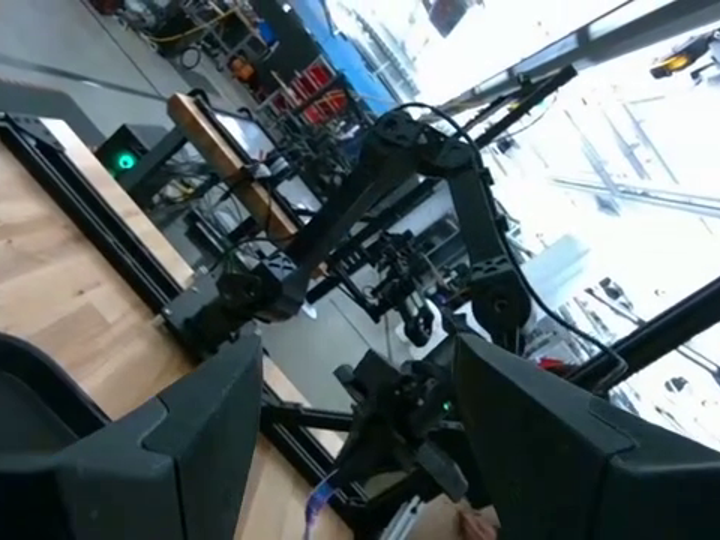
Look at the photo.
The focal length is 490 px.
distance camera to the point at x=579, y=222 - 5.08 m
the point at x=687, y=104 / the point at x=23, y=125 distance - 4.02 m
true distance the point at x=365, y=74 to the point at x=579, y=222 - 2.69 m
the point at x=197, y=219 distance from the point at x=608, y=272 - 4.19 m
the point at x=351, y=237 distance to camera - 1.99 m
the point at x=23, y=125 compared to the point at x=608, y=272, nearer - the point at x=23, y=125
the point at x=197, y=219 depth - 2.66 m
